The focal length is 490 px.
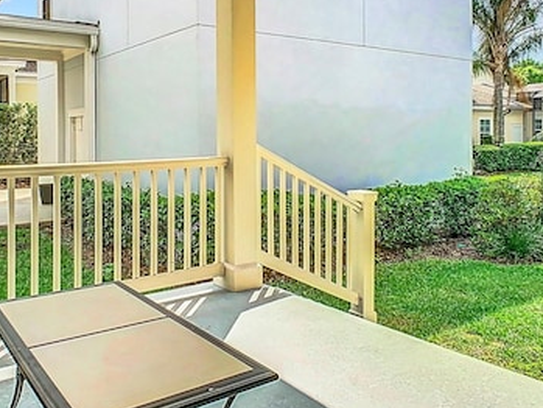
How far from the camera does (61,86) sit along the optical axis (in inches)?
386

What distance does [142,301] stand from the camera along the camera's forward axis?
86.5 inches

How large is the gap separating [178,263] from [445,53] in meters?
6.61

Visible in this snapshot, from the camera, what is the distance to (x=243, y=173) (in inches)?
157

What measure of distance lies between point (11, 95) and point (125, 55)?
6602mm

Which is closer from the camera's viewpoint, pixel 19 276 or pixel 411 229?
pixel 19 276

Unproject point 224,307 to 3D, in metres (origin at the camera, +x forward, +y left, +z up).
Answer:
(3.73, 0.37, -0.74)

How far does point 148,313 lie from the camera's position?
2.05 metres

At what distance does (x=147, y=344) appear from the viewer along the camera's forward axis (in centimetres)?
176

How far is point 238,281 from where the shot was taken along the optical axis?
4.08 metres

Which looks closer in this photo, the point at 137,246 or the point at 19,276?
the point at 137,246

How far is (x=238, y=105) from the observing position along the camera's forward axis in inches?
153

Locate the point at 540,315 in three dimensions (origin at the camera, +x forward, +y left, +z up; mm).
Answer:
(5265, -2412, -977)

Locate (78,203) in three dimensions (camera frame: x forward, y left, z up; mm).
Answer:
(3371, 1379, -1)

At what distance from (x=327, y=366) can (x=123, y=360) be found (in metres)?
1.57

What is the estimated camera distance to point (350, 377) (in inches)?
113

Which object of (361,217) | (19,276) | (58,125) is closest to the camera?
(361,217)

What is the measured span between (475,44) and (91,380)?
18.3m

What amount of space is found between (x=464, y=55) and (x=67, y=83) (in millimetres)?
7956

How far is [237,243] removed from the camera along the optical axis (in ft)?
13.3

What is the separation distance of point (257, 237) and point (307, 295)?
197cm

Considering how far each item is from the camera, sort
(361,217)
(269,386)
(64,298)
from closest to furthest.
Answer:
(64,298), (269,386), (361,217)

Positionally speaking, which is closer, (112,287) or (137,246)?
(112,287)
